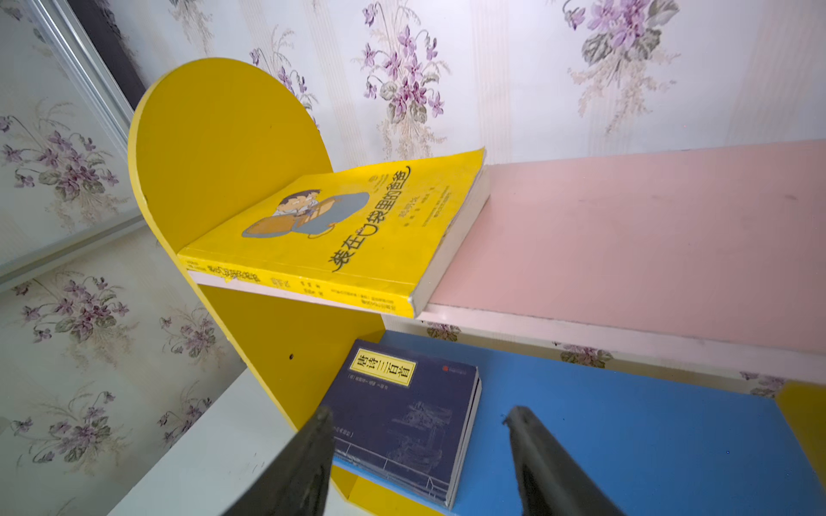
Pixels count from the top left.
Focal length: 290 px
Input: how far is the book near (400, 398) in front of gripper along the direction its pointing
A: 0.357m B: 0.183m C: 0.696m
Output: B
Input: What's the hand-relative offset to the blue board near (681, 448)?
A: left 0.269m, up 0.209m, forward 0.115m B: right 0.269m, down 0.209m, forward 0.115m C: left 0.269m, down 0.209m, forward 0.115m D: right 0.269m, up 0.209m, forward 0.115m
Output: B
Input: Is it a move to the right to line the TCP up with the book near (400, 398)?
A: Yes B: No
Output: B
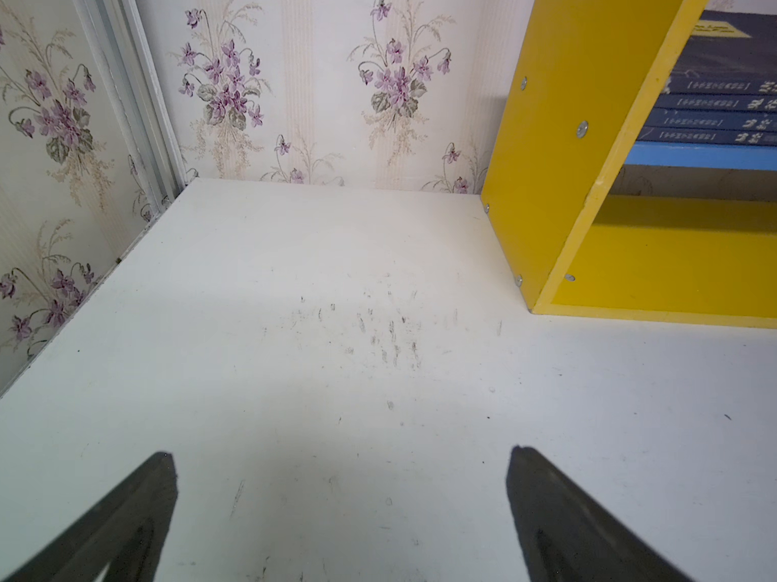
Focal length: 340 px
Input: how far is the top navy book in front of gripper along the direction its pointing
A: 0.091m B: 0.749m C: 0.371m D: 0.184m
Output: D
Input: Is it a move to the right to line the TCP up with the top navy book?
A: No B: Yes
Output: B
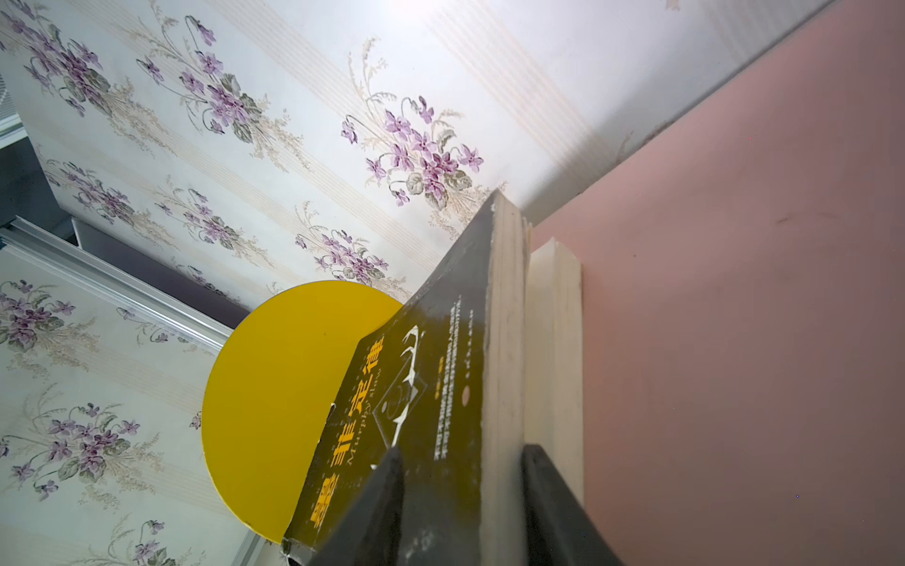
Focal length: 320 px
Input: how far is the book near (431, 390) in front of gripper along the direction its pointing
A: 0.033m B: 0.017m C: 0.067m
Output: A
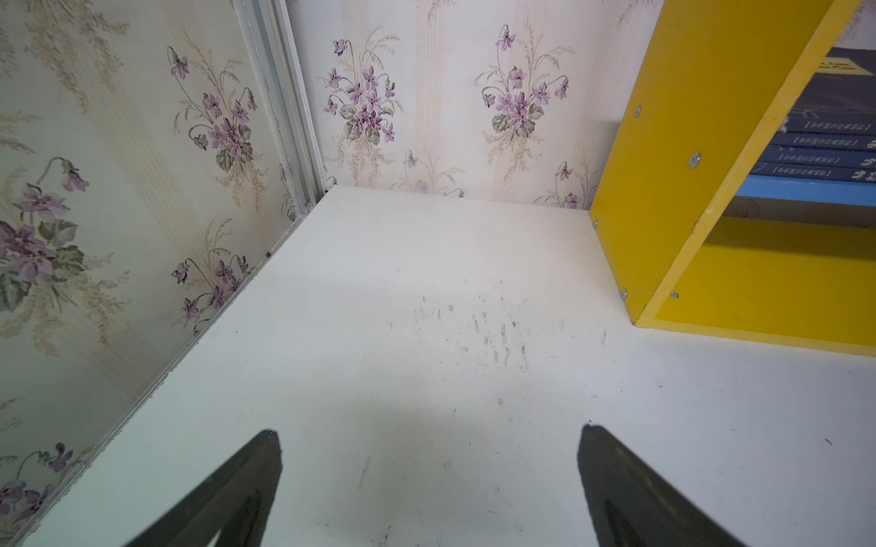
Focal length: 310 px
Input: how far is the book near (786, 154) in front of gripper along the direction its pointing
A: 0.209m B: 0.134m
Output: B
